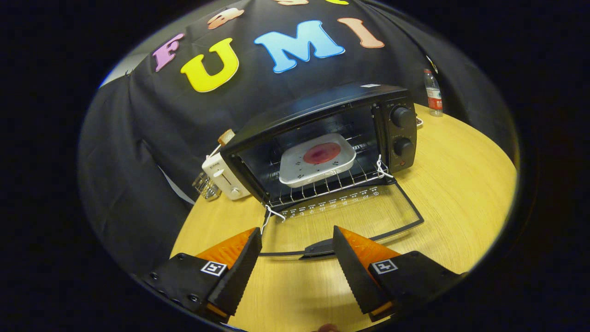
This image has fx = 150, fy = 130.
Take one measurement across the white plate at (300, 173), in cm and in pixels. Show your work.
True span ≈ 15.7 cm
Opposite edges: (279, 172), (351, 147)
Span in the image = √((351 − 279)² + (172 − 147)²) = 76 px
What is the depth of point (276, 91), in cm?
59.7
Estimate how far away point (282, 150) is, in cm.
45.0
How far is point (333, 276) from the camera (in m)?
0.169
